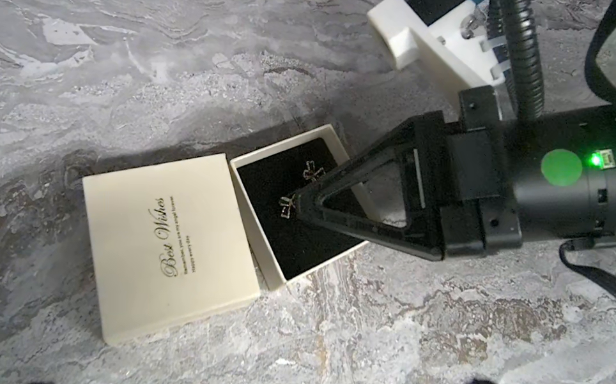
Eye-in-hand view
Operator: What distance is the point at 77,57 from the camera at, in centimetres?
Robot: It's 27.1cm away.
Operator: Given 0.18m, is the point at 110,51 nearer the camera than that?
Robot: no
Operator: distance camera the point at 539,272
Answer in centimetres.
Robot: The depth is 33.8cm.
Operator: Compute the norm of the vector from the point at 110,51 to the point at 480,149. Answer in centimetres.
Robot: About 24.2cm, straight-line.
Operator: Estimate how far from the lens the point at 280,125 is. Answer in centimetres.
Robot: The camera is 30.8cm from the point at 280,125.
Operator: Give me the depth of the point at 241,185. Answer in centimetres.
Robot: 25.5cm or so.
